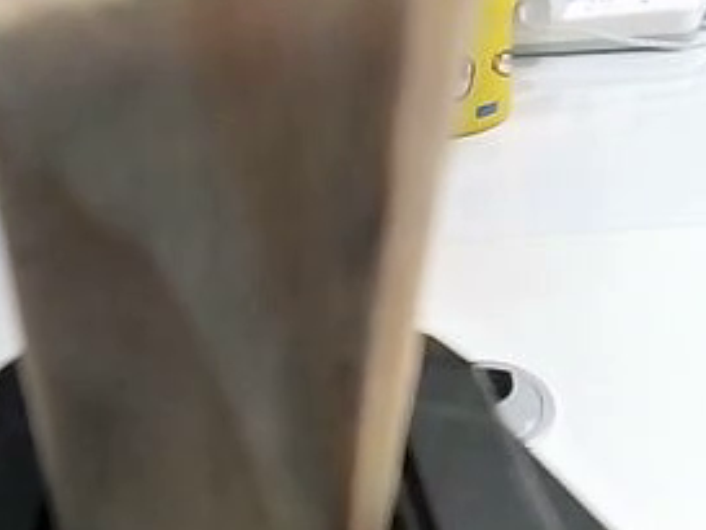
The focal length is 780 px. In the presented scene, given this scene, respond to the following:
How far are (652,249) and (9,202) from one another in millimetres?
402

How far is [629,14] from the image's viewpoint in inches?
24.18

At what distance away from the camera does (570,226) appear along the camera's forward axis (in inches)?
17.60

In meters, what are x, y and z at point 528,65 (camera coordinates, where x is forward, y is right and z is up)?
(0.636, 0.128, 0.149)

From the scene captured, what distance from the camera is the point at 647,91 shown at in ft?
1.841

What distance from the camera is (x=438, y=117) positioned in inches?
2.08

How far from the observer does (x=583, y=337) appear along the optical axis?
0.371m

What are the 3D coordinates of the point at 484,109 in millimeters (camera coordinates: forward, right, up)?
(553, 84, 102)

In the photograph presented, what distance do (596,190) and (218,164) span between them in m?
0.446

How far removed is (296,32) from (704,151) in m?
0.484

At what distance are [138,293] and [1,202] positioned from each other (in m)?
0.011

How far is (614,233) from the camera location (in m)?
0.433

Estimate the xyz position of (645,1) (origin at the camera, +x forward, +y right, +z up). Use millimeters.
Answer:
(621, 203, 187)

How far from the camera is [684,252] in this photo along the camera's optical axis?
41.1 centimetres

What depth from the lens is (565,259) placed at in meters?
0.422

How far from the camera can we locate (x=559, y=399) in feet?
1.118

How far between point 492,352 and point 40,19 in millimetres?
340

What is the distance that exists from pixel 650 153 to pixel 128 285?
483mm
